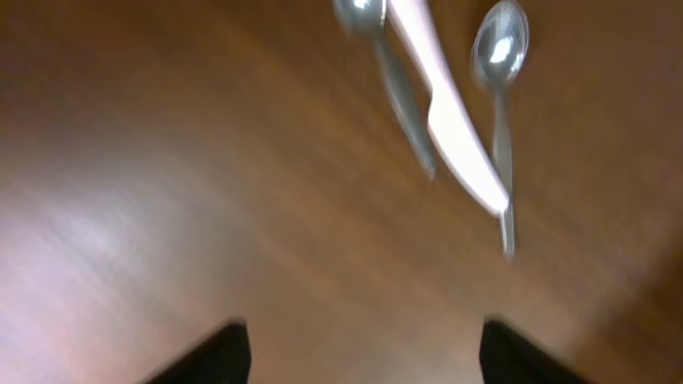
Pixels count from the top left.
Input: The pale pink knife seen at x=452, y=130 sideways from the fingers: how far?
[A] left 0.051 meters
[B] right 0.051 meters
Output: B
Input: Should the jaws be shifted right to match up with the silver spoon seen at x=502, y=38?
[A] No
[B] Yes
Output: B
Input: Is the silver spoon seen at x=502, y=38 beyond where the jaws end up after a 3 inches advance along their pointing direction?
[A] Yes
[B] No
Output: A
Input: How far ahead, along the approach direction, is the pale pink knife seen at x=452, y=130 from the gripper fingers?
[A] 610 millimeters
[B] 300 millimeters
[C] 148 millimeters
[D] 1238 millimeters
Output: C
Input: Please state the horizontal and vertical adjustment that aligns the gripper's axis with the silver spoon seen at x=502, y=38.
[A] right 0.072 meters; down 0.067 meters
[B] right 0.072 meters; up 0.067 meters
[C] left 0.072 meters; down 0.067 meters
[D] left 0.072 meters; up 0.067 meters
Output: B
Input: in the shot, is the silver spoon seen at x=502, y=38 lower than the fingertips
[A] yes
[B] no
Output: B
